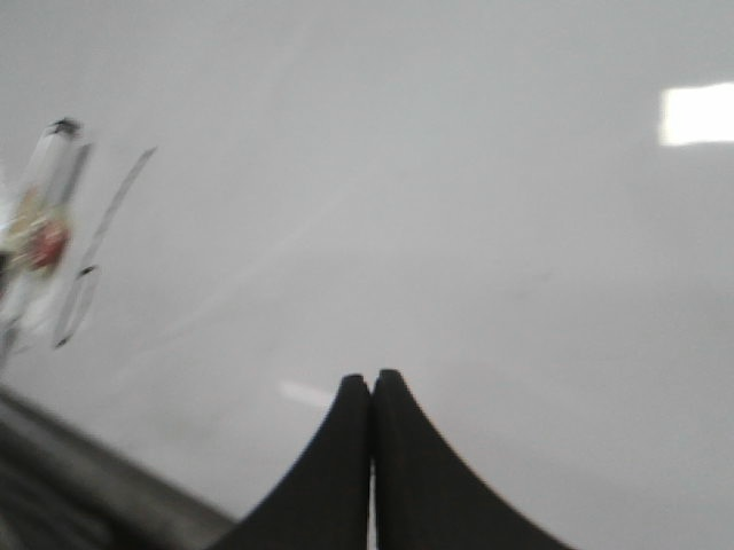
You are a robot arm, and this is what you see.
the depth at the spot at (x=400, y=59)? 224 mm.
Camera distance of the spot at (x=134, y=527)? 230 mm.
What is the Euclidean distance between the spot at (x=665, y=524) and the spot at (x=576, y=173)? 98 mm.
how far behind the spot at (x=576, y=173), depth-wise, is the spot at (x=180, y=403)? 69 mm.
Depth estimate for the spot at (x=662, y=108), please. 164 mm.
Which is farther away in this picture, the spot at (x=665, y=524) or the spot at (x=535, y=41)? The spot at (x=535, y=41).
